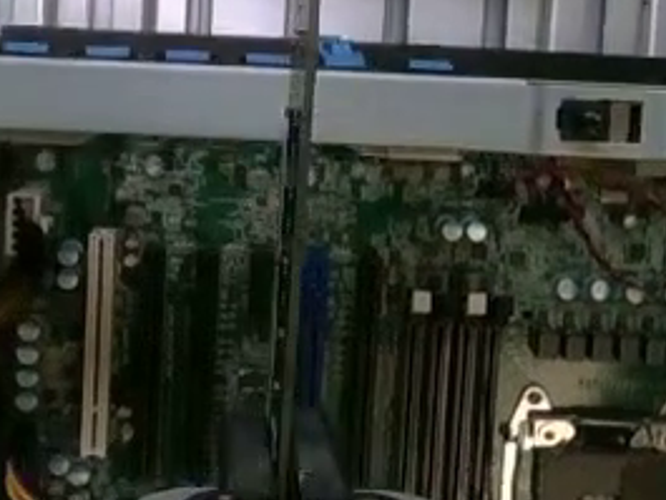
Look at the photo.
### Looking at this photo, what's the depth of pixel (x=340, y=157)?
The camera is 38 centimetres from pixel (x=340, y=157).

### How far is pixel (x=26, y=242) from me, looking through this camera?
It's 32 centimetres away.

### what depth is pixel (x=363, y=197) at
Looks like 39 centimetres.

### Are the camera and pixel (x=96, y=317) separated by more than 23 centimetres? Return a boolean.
True

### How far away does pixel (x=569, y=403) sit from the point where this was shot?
It's roughly 41 centimetres from the lens.

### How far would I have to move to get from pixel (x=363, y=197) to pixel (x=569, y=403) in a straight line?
About 11 centimetres apart.

